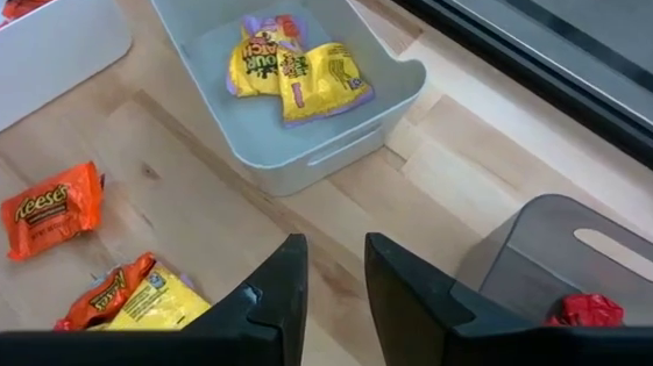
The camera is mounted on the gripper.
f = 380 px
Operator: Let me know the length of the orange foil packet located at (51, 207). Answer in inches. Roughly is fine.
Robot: The longest measurement of the orange foil packet located at (51, 207) is around 3 inches.
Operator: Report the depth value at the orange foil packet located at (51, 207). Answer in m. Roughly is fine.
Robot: Along the camera's viewing axis, the orange foil packet located at (51, 207) is 0.28 meters out.
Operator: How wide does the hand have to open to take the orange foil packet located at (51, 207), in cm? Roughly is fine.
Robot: To fit around the orange foil packet located at (51, 207), the fingers should spread 5 centimeters.
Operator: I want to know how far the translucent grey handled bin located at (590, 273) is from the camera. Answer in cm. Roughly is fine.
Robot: From the viewpoint of this photo, the translucent grey handled bin located at (590, 273) is 26 centimeters away.
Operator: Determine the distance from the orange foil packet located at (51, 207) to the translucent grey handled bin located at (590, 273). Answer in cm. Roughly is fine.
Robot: The estimated distance from the translucent grey handled bin located at (590, 273) to the orange foil packet located at (51, 207) is 39 centimeters.
